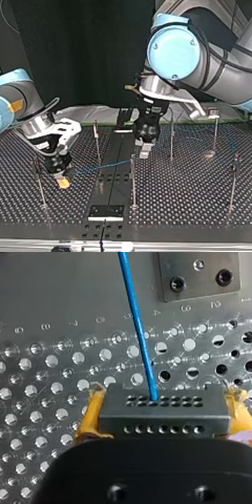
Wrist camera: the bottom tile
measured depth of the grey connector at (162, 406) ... 4.5 inches
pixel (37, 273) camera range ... 10.1 inches
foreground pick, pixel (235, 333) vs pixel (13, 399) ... Pixel (235, 333)
